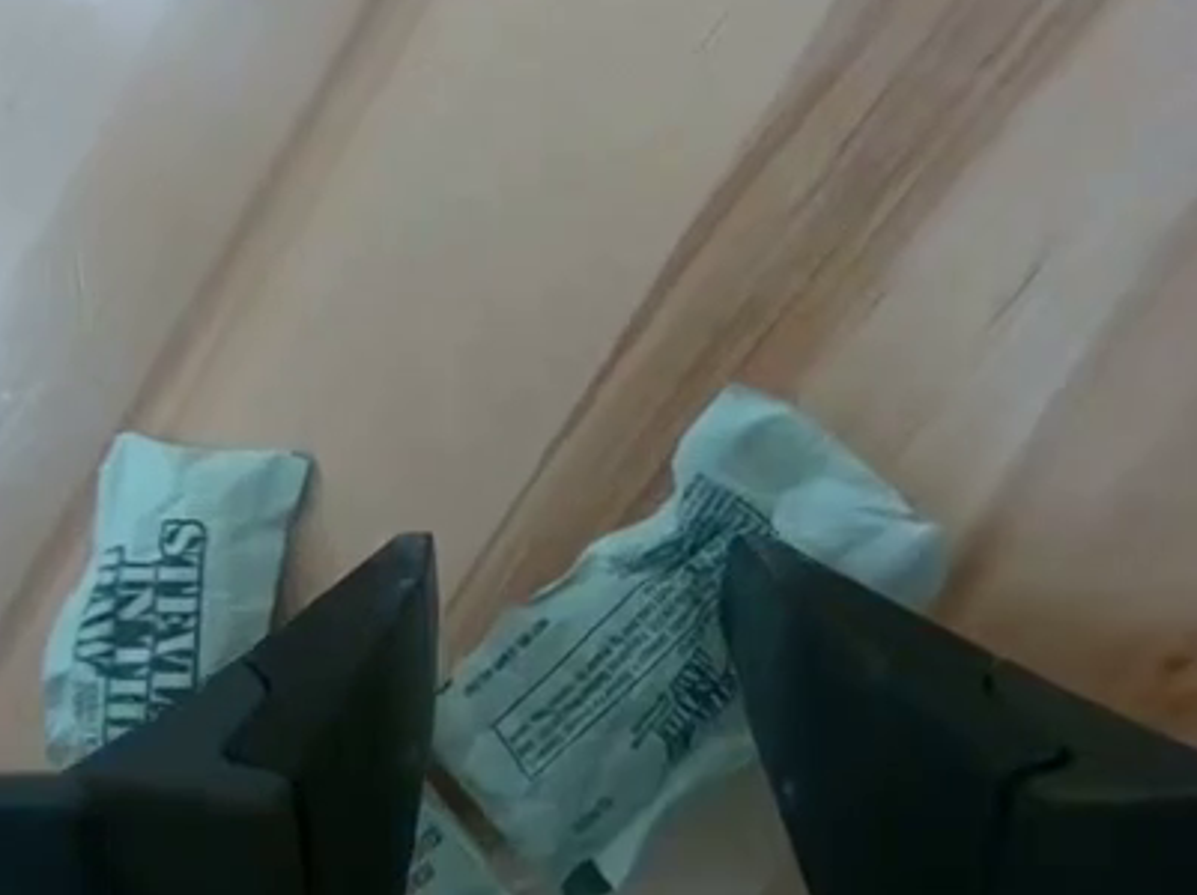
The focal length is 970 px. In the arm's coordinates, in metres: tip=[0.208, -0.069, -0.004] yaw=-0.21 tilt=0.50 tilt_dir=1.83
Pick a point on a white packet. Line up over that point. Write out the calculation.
White packet: at (589, 723)
Where the gripper would land: (592, 576)
Offset right in the image ≈ -0.001 m
Offset up in the image ≈ -0.016 m
Image right, in the arm's axes = (cos(yaw), sin(yaw)) = (cos(-0.21), sin(-0.21)) = (0.978, -0.208)
Image up, in the arm's axes = (-sin(yaw), cos(yaw)) = (0.208, 0.978)
Move = offset right * image right + offset up * image up = -0.001 * (0.978, -0.208) + (-0.016) * (0.208, 0.978) = (-0.004, -0.015) m
New position = tip + move = (0.208, -0.069) + (-0.004, -0.015) = (0.204, -0.084) m
Distance to move = sqrt((-0.004)^2 + (-0.015)^2) = 0.016 m
Already lined up (within 0.02 m)? 0.016 < 0.02, so yes
